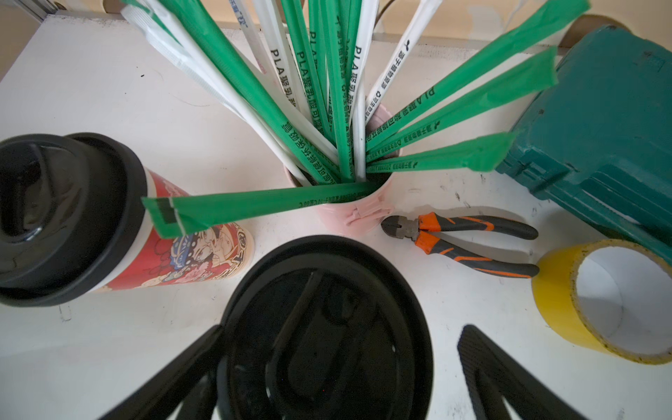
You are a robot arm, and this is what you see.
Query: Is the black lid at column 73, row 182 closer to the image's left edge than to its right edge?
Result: yes
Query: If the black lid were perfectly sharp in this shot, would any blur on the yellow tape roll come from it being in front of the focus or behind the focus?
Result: behind the focus
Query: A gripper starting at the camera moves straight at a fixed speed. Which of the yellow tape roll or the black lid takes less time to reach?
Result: the black lid
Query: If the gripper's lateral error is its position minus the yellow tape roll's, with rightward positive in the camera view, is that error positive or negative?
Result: negative
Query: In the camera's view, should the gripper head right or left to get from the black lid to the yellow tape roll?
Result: right
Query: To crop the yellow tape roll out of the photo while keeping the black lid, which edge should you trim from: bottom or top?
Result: bottom
